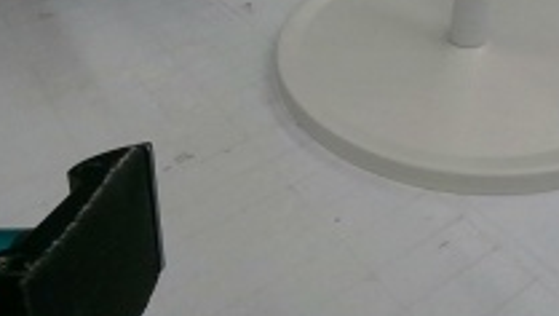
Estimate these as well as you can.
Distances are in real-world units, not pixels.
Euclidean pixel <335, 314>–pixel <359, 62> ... 15 centimeters
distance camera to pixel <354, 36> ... 32 centimeters
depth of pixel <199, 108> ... 31 centimeters
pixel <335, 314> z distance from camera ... 21 centimeters
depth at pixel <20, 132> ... 31 centimeters
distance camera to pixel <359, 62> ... 30 centimeters
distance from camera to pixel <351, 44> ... 32 centimeters
